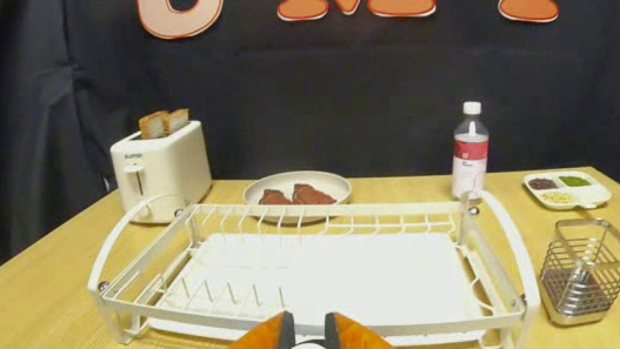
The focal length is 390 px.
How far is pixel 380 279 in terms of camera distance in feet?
1.433

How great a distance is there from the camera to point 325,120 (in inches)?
33.84

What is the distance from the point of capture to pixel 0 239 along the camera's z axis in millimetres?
716

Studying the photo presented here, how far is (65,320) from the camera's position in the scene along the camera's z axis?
1.190ft

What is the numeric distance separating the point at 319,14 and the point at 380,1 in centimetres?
13.8

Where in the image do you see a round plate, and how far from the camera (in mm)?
(295, 190), 722 mm

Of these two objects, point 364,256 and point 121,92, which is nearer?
point 364,256

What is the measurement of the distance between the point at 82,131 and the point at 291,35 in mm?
642

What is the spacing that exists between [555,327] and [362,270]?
0.801ft

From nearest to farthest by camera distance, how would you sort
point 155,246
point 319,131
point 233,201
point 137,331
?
1. point 137,331
2. point 155,246
3. point 233,201
4. point 319,131

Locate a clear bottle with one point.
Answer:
(471,150)

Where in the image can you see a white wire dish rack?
(313, 274)

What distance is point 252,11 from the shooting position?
2.606ft

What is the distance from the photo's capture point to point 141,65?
88.9cm

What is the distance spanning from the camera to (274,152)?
90.9cm

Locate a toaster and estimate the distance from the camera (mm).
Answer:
(161, 168), 588 mm

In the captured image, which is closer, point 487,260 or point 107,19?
point 487,260

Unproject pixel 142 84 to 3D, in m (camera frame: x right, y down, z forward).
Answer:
(-0.434, -0.267, 0.909)

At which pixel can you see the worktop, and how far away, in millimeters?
[37,348], 305 millimeters

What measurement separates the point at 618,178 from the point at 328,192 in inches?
30.09

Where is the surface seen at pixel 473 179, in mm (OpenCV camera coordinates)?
(275, 11, 609)

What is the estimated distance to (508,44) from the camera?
0.724 metres

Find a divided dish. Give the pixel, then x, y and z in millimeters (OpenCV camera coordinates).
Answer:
(566, 189), at (475, 38, 600)
